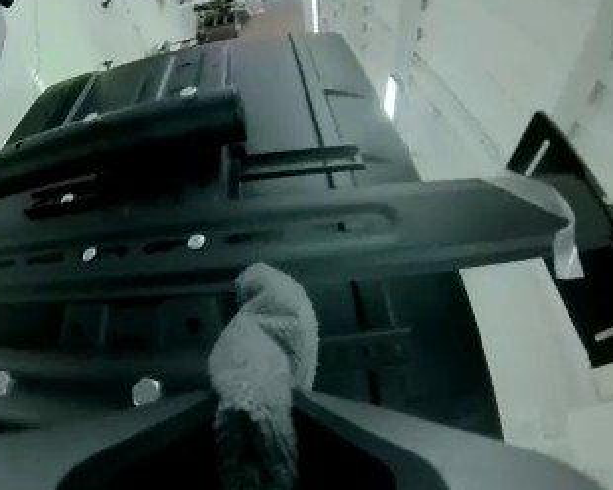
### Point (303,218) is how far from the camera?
About 20.8 cm from the camera.

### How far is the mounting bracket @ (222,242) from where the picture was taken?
19.9 cm.

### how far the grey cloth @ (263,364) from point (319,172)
It's about 24.5 cm.

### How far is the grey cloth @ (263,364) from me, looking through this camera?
9.9 cm, roughly.

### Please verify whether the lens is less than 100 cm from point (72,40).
no

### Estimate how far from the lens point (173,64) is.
Maybe 34.7 cm.

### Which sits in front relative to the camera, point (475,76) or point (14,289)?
It looks like point (14,289) is nearer.

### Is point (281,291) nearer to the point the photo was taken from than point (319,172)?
yes

